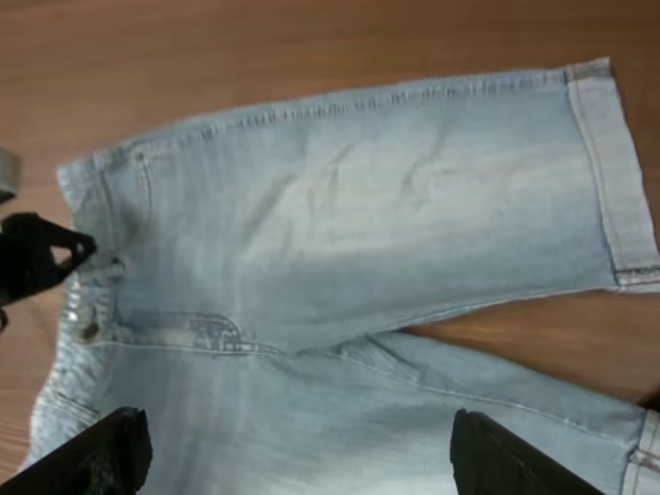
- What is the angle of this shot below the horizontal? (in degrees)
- 72 degrees
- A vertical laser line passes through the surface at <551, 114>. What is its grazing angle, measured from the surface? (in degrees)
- 89 degrees
